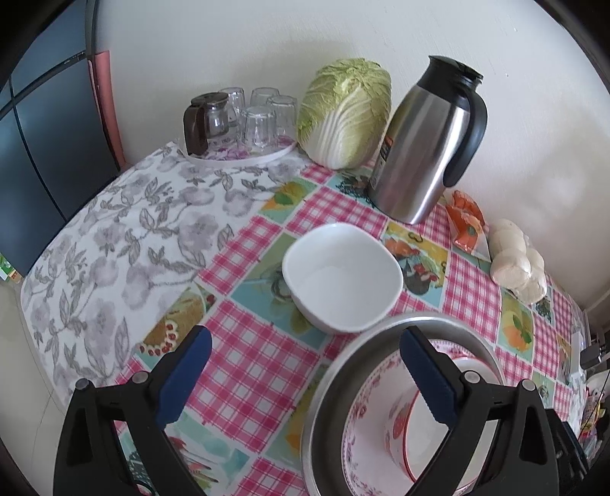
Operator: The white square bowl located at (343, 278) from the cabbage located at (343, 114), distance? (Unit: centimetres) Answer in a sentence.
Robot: From the white square bowl located at (343, 278) to the cabbage located at (343, 114) it is 24.0 centimetres.
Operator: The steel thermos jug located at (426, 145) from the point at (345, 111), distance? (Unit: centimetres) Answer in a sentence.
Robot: From the steel thermos jug located at (426, 145) to the point at (345, 111) it is 12.7 centimetres.
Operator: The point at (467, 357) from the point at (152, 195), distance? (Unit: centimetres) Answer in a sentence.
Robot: From the point at (467, 357) to the point at (152, 195) it is 47.6 centimetres.
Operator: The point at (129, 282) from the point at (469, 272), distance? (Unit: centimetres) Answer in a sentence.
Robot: From the point at (129, 282) to the point at (469, 272) it is 50.7 centimetres.
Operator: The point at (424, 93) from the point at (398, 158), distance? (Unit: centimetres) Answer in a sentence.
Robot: From the point at (424, 93) to the point at (398, 158) it is 10.9 centimetres.
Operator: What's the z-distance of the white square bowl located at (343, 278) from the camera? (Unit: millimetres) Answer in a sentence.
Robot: The camera sees the white square bowl located at (343, 278) at a depth of 281 millimetres.
